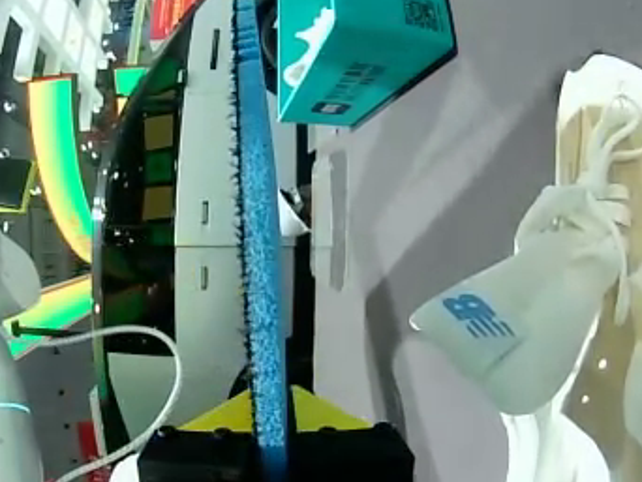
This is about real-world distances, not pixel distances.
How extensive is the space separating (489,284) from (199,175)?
2.56m

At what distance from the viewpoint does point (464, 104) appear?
0.38 meters

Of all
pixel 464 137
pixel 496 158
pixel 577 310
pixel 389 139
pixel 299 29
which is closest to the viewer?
pixel 577 310

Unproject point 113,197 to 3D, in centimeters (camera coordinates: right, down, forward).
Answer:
(-141.7, -30.5, 246.6)

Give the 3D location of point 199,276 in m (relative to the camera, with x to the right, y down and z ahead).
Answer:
(-0.793, 0.234, 2.529)

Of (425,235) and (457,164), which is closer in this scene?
(457,164)

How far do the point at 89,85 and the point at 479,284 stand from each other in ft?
25.68

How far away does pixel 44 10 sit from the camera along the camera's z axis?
527.3 centimetres

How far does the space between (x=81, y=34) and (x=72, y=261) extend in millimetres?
4450

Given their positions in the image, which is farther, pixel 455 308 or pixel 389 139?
pixel 389 139

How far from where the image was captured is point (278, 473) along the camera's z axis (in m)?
0.07

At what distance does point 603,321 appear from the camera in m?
0.13

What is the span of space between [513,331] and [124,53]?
7.85 meters

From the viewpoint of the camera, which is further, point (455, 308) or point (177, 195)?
point (177, 195)

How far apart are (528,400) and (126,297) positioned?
2.79 metres

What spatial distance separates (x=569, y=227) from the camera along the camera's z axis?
15.6 cm

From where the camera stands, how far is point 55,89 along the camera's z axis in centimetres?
542.8

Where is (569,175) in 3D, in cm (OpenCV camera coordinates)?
(13.6, -3.5, 18.4)

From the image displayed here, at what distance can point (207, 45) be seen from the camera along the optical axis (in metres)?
2.51

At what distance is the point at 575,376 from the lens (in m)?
0.12

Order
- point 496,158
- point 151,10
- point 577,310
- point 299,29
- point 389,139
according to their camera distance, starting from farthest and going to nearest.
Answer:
1. point 151,10
2. point 299,29
3. point 389,139
4. point 496,158
5. point 577,310

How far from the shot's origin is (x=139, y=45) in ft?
19.54

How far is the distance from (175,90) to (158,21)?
464.7cm
